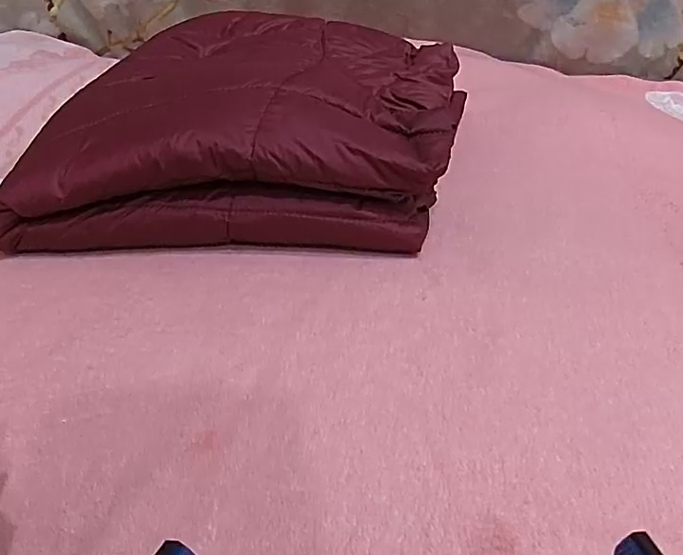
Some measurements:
Q1. Check which of pixel x=74, y=277 and pixel x=498, y=62 is farther from the camera.
A1. Pixel x=498, y=62

Q2. camera to pixel x=235, y=509 distance pls
Roughly is fine.
A2. 15 centimeters

Q3. How far is it from pixel x=74, y=277 over to pixel x=498, y=62? Roughly is fine.
A3. 47 centimeters

Q4. Ranking pixel x=606, y=264 and pixel x=81, y=407 by distance from the camera, which comes out farther?
A4. Pixel x=606, y=264

